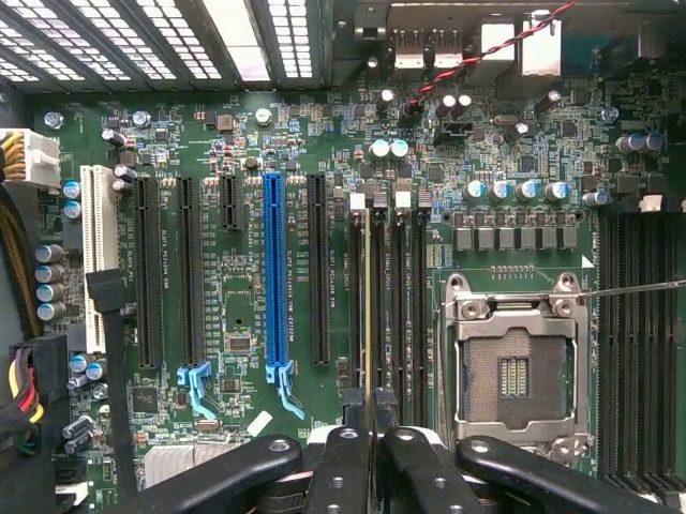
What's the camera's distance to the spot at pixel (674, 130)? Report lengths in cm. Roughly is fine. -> 21 cm
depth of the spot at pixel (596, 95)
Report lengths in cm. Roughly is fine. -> 21 cm
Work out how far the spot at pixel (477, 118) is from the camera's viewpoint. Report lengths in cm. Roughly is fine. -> 21 cm
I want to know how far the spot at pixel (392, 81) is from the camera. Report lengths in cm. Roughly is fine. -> 20 cm
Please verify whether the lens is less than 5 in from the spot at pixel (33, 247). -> No
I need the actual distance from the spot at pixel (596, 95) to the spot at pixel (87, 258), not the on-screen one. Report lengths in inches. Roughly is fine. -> 10 in
